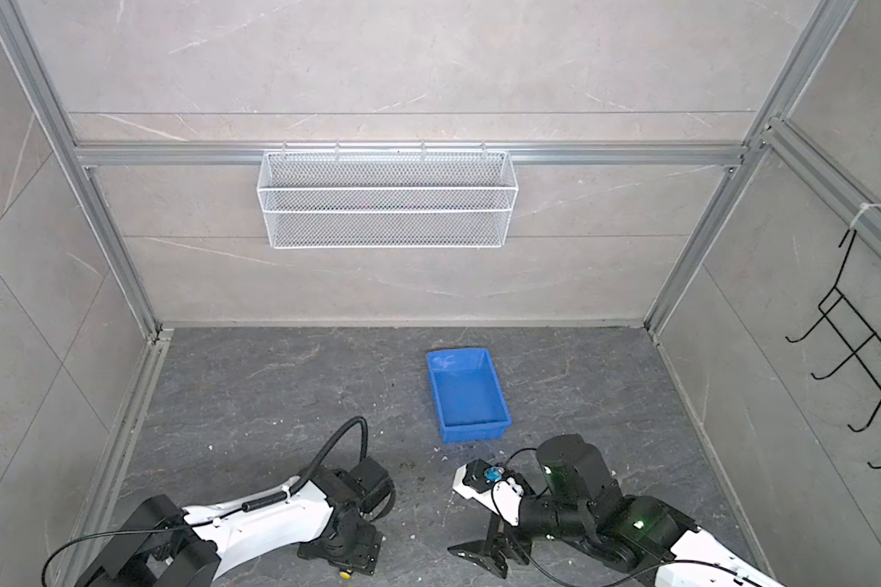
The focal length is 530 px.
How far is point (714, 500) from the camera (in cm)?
96.7
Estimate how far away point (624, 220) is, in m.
1.067
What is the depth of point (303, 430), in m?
1.054
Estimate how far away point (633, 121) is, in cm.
91.4
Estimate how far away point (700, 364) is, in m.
1.111
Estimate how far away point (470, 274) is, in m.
1.168
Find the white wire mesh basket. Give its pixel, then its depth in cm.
(464, 203), 90.5 cm
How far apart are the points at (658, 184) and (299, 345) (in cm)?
79.8
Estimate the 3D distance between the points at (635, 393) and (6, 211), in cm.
118.4
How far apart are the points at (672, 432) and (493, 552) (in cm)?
60.8
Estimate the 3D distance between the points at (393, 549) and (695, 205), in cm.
87.8
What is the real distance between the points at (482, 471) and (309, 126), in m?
0.660
